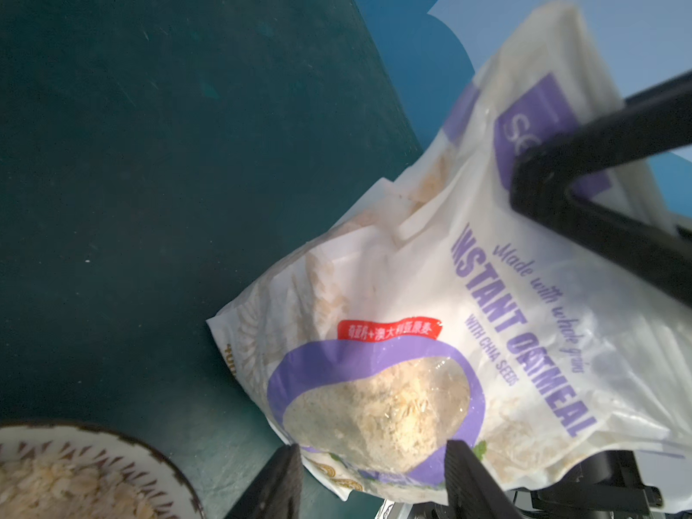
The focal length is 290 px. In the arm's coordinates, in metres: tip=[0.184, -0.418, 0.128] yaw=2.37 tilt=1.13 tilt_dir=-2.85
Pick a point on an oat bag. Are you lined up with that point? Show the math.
Oat bag: pixel (441, 323)
Spot straight below the gripper: (232, 438)
Offset right in the picture ≈ 0.012 m
Offset up in the picture ≈ 0.037 m
Picture right, in the arm's axes = (cos(yaw), sin(yaw)) = (cos(2.37), sin(2.37)) = (-0.717, 0.697)
Picture up, in the arm's axes = (-sin(yaw), cos(yaw)) = (-0.697, -0.717)
Move = offset right * picture right + offset up * picture up = 0.012 * (-0.717, 0.697) + 0.037 * (-0.697, -0.717) = (-0.034, -0.018) m
New position = tip + move = (0.184, -0.418) + (-0.034, -0.018) = (0.150, -0.436) m
Length of the move = sqrt((-0.034)^2 + (-0.018)^2) = 0.038 m
Lined up (within 0.02 m)? 0.038 >= 0.02, so no
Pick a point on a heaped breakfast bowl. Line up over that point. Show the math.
Heaped breakfast bowl: pixel (40, 469)
Spot straight below the gripper: (232, 438)
Offset right in the picture ≈ -0.074 m
Offset up in the picture ≈ -0.005 m
Picture right, in the arm's axes = (cos(yaw), sin(yaw)) = (cos(2.37), sin(2.37)) = (-0.717, 0.697)
Picture up, in the arm's axes = (-sin(yaw), cos(yaw)) = (-0.697, -0.717)
Move = offset right * picture right + offset up * picture up = -0.074 * (-0.717, 0.697) + (-0.005) * (-0.697, -0.717) = (0.057, -0.048) m
New position = tip + move = (0.184, -0.418) + (0.057, -0.048) = (0.241, -0.466) m
Length of the move = sqrt(0.057^2 + (-0.048)^2) = 0.075 m
Lined up already (within 0.02 m)? 0.075 >= 0.02, so no
